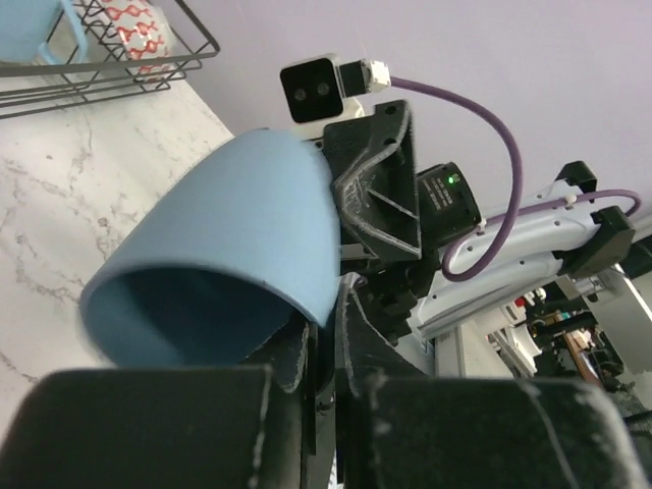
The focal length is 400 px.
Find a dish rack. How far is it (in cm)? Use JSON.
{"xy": [33, 89], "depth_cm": 42.0}
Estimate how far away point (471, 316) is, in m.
0.832
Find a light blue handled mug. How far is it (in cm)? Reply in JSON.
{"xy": [236, 252], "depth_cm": 9.6}
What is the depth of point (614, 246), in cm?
40.9
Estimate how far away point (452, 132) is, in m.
0.709
